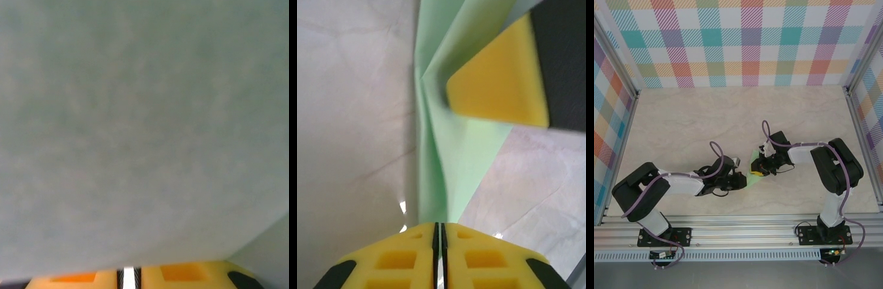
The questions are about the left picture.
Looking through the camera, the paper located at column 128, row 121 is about 1.6 inches away.
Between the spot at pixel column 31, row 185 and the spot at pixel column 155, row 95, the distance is 1.0 inches.
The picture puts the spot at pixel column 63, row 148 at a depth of 1.6 inches.
